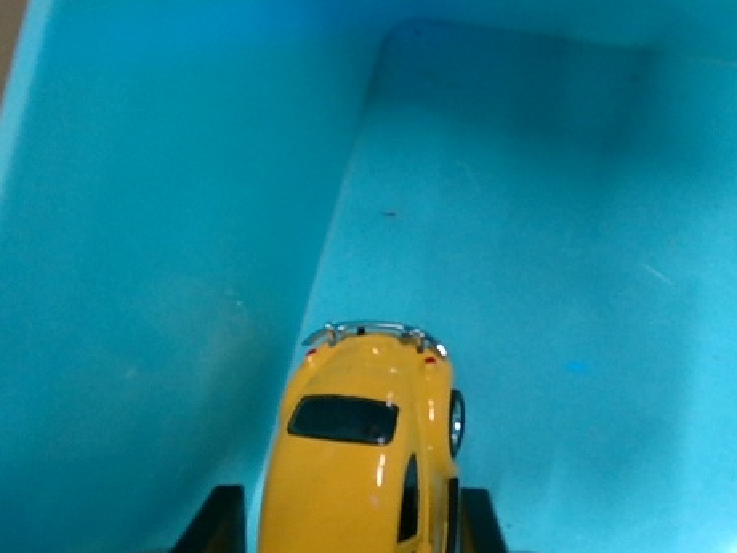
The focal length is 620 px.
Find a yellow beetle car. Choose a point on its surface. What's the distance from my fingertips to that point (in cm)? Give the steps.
Where the fingertips would meet: at (354, 520), depth ≈ 16.4 cm
Yellow beetle car: at (361, 499), depth ≈ 13.7 cm
Forward = object depth − fingertip depth = 13.7 − 16.4 = -2.7 cm
Right of the fingertips ≈ 0.3 cm
Down from the fingertips ≈ -1.4 cm
Distance = √(forward² + right² + down²) = √((-2.7)² + 0.3² + (-1.4)²) = 3.1 cm
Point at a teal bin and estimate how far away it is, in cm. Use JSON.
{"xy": [228, 180], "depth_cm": 14.4}
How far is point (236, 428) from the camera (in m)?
0.177
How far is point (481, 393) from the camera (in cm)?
17.5
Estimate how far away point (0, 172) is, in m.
0.096
